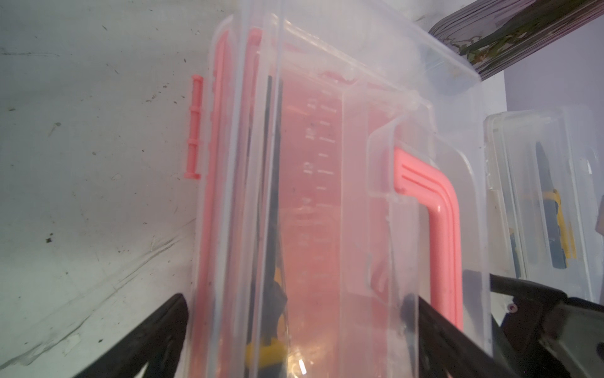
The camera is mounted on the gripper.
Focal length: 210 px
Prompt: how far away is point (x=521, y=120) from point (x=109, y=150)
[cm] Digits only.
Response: 40.5

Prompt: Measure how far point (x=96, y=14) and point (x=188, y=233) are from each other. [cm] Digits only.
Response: 15.3

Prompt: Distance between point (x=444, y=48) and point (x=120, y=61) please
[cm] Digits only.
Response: 37.6

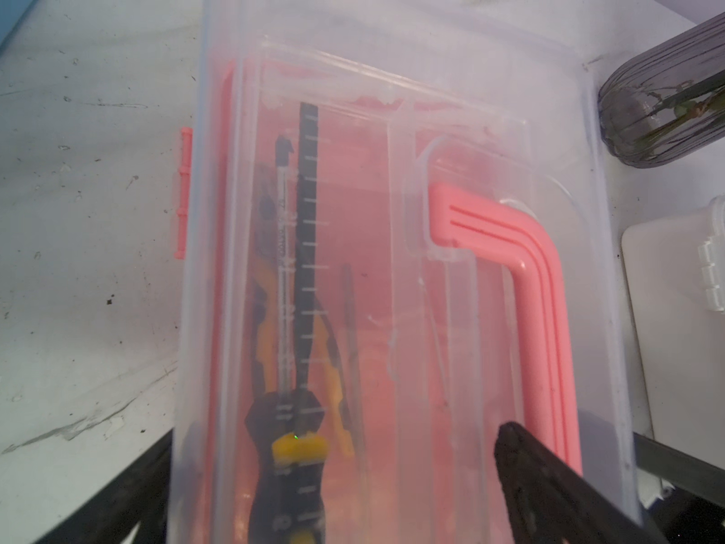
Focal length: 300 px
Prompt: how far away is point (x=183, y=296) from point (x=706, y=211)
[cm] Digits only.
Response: 37.6

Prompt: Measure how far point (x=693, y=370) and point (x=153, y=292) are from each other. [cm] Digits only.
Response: 40.4

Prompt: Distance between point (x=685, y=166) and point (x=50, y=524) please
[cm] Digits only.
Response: 61.4

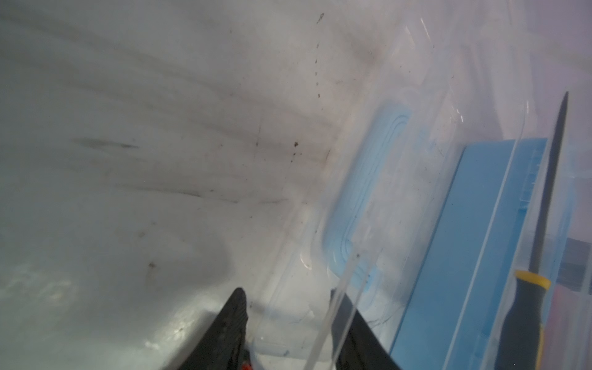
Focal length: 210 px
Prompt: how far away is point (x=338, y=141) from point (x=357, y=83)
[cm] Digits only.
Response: 3.8

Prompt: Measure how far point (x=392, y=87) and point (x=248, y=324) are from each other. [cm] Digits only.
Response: 17.4

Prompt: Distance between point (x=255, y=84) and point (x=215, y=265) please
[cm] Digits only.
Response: 8.4

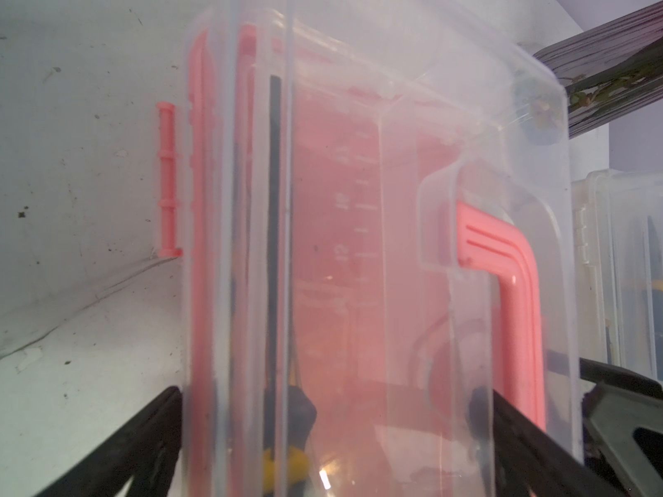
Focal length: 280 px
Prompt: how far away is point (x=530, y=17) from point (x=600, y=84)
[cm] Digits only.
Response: 15.2

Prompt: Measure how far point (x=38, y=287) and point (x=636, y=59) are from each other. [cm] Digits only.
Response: 48.0

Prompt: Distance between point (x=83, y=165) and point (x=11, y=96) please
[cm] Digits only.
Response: 3.6

